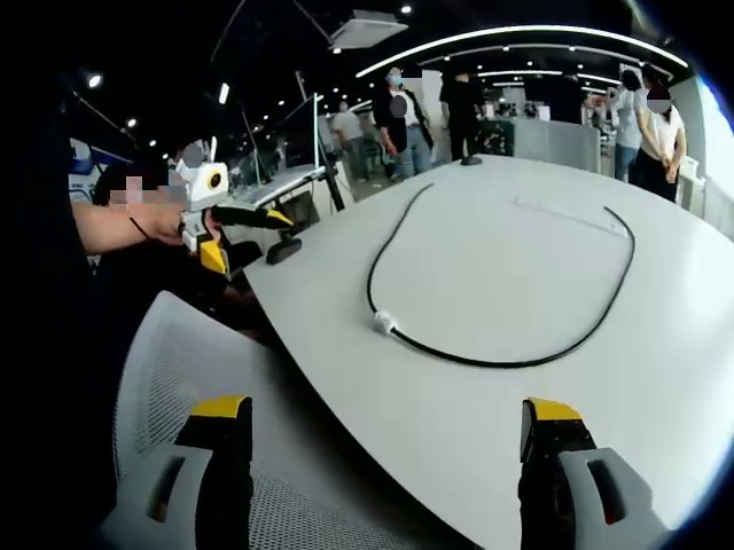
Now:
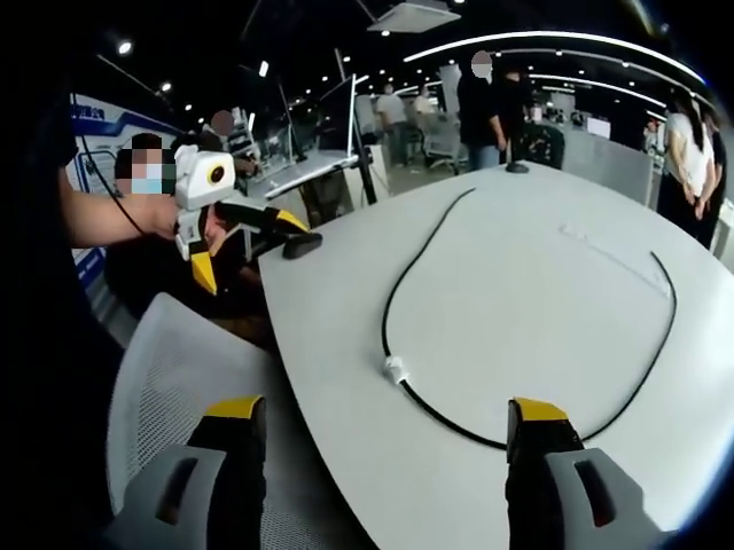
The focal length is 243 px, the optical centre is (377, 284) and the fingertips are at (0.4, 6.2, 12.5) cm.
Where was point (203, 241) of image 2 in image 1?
[208, 233]
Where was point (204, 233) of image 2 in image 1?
[208, 228]
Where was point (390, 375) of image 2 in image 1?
[381, 328]
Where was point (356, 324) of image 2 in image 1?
[344, 298]
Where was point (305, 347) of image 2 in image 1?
[301, 325]
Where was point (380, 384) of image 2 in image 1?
[373, 337]
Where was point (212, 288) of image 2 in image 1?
[222, 268]
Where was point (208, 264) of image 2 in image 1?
[216, 249]
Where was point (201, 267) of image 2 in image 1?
[211, 252]
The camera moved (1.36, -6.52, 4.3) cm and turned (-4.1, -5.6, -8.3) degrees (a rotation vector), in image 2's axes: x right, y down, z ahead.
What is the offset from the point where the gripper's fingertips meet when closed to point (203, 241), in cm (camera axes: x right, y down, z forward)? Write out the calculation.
Same point in image 1: (208, 233)
Lens distortion: too large to triangulate
Depth ~ 21.4 cm
Right of the camera ~ -19.1 cm
Down from the camera ~ -4.8 cm
Offset = (right, down, depth) - fingertips = (-19.1, -4.8, 21.4) - (0.4, 6.2, 12.5) = (-19.5, -11.0, 8.9) cm
Between the fingers? no
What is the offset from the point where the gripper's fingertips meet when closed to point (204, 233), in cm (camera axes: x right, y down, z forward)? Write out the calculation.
Same point in image 1: (208, 228)
Lens distortion: too large to triangulate
Depth ~ 22.3 cm
Right of the camera ~ -19.9 cm
Down from the camera ~ -5.9 cm
Offset = (right, down, depth) - fingertips = (-19.9, -5.9, 22.3) - (0.4, 6.2, 12.5) = (-20.3, -12.1, 9.8) cm
Between the fingers? no
